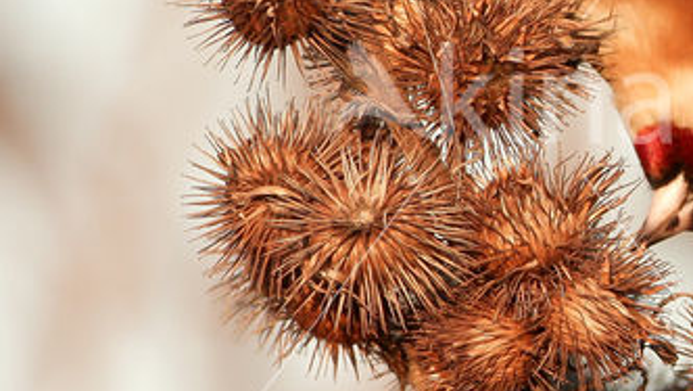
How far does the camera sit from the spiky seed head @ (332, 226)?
28 cm
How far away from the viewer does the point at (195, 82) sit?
35 cm
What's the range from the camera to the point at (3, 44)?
36 cm
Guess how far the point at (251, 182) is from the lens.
29 cm
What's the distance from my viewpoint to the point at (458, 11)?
30 cm
